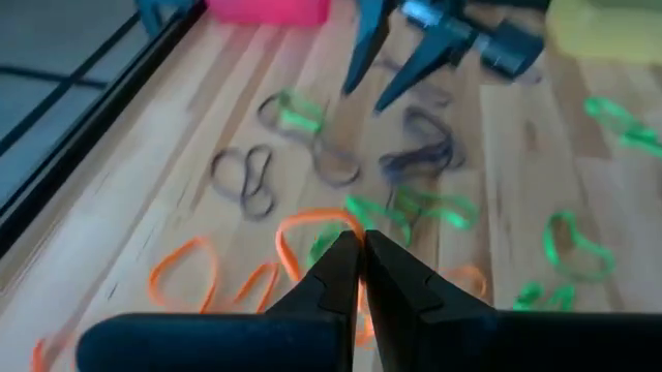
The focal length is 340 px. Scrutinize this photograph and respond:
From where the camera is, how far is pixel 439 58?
251 millimetres

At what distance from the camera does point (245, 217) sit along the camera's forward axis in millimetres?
303

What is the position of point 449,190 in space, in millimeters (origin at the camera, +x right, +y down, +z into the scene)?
(112, 2, 321)

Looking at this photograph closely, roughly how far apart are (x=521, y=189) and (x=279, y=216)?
0.765 ft

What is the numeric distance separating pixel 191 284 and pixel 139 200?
105 mm

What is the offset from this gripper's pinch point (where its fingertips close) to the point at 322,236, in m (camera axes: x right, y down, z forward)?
(-0.020, 0.022, 0.183)

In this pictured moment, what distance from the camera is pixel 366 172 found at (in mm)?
333

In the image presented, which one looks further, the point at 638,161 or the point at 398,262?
the point at 638,161

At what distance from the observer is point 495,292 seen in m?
0.265

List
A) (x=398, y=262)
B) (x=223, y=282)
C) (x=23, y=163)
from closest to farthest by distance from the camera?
(x=398, y=262) < (x=223, y=282) < (x=23, y=163)

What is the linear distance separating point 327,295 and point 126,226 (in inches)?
11.69

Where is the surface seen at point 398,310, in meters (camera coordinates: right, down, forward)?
(0.013, 0.025, 0.069)

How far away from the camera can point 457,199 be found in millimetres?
315

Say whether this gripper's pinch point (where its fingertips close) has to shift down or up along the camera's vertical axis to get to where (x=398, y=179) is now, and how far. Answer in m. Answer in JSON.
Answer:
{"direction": "up", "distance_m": 0.028}

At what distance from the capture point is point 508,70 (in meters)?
0.246

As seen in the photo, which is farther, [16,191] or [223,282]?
[16,191]

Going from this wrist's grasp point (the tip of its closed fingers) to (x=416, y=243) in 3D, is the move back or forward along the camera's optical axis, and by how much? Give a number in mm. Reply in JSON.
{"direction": "forward", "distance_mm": 180}

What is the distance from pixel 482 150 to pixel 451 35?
0.518 ft

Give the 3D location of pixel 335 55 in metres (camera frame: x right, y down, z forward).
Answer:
(0.003, -0.178, 0.446)

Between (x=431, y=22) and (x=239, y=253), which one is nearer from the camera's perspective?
(x=431, y=22)

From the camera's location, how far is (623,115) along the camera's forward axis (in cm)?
38.2

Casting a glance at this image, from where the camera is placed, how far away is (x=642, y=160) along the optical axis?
1.126 feet

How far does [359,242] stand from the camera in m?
0.096

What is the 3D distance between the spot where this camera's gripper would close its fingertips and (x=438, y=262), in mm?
192

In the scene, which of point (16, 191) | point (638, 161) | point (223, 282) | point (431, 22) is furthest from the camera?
point (638, 161)

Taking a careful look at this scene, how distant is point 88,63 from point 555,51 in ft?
7.333

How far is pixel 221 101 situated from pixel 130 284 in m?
0.221
